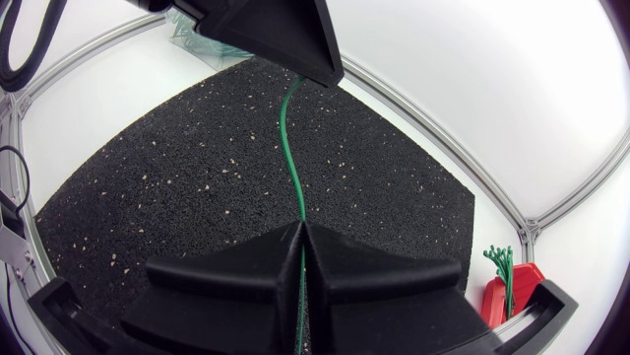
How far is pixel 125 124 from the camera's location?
259 mm

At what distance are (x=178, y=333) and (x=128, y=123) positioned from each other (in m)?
0.360

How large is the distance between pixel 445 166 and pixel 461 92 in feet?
0.616

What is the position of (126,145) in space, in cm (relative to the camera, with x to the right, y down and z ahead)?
(-24.7, -2.9, 23.5)

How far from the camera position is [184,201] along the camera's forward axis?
0.230m

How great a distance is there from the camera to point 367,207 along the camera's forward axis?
31.0 cm

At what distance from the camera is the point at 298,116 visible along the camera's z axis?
0.367 m

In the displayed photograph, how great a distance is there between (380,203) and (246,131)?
22.5cm

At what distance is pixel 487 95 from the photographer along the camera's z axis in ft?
1.267

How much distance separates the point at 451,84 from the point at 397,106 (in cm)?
15.5

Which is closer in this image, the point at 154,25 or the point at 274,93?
the point at 274,93

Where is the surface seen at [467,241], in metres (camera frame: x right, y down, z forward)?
(0.318, 0.147, 0.340)

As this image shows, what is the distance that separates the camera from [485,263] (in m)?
0.342

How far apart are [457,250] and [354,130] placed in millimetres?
297

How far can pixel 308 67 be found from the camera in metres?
0.097

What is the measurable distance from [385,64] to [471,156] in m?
0.334

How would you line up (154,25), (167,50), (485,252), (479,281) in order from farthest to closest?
(154,25), (167,50), (479,281), (485,252)

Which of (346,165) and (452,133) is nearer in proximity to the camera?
(346,165)

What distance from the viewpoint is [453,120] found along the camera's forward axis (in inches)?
18.93

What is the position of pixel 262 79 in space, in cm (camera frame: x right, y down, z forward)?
(-8.2, -16.5, 39.6)

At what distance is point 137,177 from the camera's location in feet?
0.722

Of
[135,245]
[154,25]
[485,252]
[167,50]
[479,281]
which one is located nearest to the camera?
[135,245]

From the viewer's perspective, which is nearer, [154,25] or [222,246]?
[222,246]
